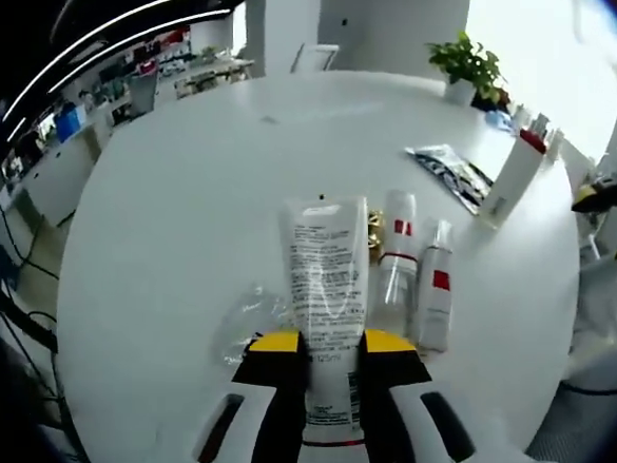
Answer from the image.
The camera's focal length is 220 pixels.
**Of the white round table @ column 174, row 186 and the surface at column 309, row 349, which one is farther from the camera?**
the white round table @ column 174, row 186

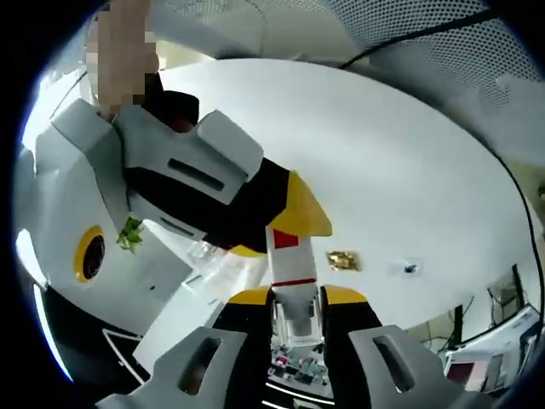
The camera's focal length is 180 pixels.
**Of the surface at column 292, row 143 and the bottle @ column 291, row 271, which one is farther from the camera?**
the surface at column 292, row 143

